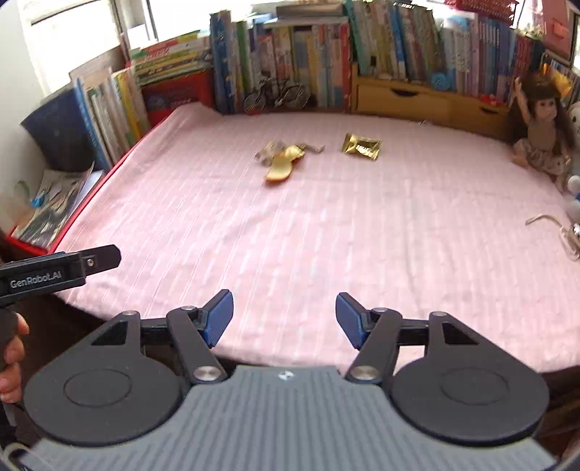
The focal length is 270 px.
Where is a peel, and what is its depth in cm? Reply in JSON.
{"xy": [281, 169], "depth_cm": 45.4}
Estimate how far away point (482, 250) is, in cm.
31.9
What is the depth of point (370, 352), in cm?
6.5
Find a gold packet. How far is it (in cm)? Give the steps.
Position in the image: (361, 147)
Edge pixels: (343, 141), (380, 151)
Size in pixels = sqrt((380 - 343)^2 + (151 - 141)^2) = 38 px
Actual size: about 7.2 cm
Depth = focal length * actual size / size in pixels = 270 * 7.2 / 38 = 51.2 cm
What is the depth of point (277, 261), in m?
0.344
